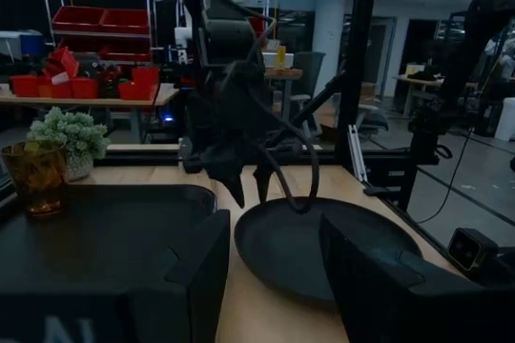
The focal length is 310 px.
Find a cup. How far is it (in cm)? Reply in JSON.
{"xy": [34, 158], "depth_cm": 47.5}
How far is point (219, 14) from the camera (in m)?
0.41
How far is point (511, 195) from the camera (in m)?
2.65
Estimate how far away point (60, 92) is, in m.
2.05
